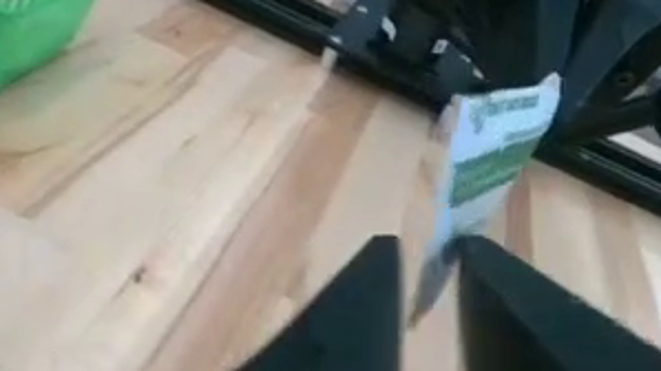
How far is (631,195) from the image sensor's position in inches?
22.90

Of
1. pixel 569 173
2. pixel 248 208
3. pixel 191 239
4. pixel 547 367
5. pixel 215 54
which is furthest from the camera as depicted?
pixel 569 173

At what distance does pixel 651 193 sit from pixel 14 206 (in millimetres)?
480

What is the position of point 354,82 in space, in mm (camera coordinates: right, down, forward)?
(20, -83, 573)

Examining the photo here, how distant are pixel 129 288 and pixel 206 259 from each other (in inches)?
1.65

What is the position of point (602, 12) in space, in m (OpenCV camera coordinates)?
(0.069, -0.044, 0.176)

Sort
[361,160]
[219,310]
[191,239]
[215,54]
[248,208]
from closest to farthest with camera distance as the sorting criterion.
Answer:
1. [219,310]
2. [191,239]
3. [248,208]
4. [361,160]
5. [215,54]

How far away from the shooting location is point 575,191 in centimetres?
56.1

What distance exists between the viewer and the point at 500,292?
8.4 cm

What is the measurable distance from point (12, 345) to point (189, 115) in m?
0.202

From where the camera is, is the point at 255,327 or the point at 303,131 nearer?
the point at 255,327

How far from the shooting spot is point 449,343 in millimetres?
349

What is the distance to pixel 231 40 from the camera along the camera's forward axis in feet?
1.799

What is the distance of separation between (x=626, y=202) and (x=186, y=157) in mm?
375

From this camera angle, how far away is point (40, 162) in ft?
1.134

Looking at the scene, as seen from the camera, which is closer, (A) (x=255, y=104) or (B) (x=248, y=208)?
(B) (x=248, y=208)

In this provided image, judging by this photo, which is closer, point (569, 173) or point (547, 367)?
point (547, 367)

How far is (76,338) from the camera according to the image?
0.887 ft

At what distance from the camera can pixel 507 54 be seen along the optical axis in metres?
0.169

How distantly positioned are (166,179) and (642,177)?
410 millimetres

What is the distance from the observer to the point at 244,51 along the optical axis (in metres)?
0.541

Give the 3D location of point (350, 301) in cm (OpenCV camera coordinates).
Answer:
(0.2, 1.3, 8.2)

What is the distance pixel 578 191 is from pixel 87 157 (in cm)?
37.5
